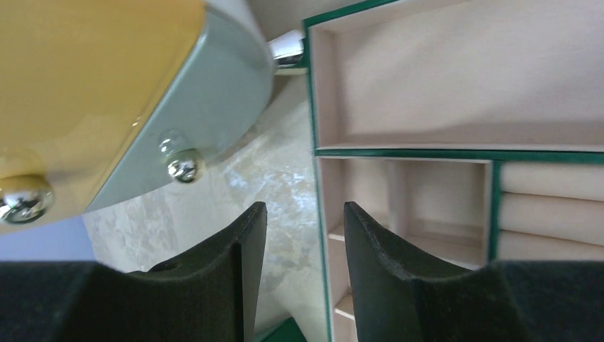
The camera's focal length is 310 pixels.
how much farther is pixel [194, 122] compared to pixel [29, 274]
Answer in centimeters. A rough figure will do. Digits only. 12
how much farther is pixel [338, 135] compared to pixel [244, 83]
Answer in centimeters. A rough figure will do. Digits only. 4
how much farther is pixel [410, 73] compared to pixel [535, 152]
Answer in centimeters. A rough figure will do. Digits only. 4
Camera-to-pixel [348, 155] range, in centimeters? A rough figure will do. Digits only. 16
What is the Euclidean distance between pixel [410, 73] and pixel [535, 152], in centimeters? A rough figure will do. Digits only. 7
